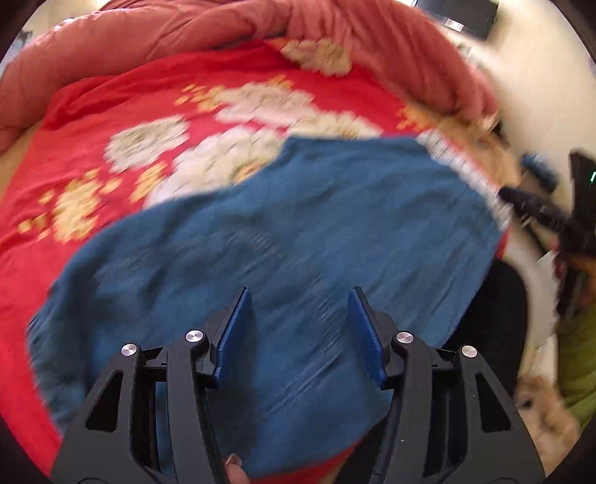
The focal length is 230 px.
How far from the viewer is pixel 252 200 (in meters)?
0.162

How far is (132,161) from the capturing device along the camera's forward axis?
7.58 inches

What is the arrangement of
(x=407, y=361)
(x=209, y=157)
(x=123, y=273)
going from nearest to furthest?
1. (x=407, y=361)
2. (x=123, y=273)
3. (x=209, y=157)

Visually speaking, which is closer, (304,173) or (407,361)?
(407,361)

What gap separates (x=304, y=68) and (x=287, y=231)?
46.9 cm

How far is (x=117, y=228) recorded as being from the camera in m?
0.111

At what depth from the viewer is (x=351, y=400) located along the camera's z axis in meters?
0.100

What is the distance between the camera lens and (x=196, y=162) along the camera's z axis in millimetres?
202

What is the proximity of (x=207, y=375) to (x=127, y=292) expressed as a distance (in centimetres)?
7.6

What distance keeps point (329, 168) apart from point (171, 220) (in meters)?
0.140

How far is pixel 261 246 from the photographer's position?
0.469 ft

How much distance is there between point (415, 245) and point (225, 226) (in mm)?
151

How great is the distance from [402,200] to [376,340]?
162 mm

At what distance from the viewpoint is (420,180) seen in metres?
0.230

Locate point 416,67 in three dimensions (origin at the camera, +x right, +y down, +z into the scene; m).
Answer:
(0.315, -0.461, 0.418)

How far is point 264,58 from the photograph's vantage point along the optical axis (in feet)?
1.282

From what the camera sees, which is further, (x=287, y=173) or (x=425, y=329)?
(x=287, y=173)

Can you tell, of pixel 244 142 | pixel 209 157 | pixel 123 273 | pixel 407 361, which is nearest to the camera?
pixel 407 361

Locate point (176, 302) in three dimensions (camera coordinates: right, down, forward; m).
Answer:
(-0.066, 0.033, 0.110)

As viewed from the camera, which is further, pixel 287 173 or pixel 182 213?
pixel 287 173

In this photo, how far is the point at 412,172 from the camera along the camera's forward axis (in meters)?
0.237

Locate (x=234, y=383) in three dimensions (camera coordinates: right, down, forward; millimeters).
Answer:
(-31, 70, 95)

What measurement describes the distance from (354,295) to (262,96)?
1.121 ft
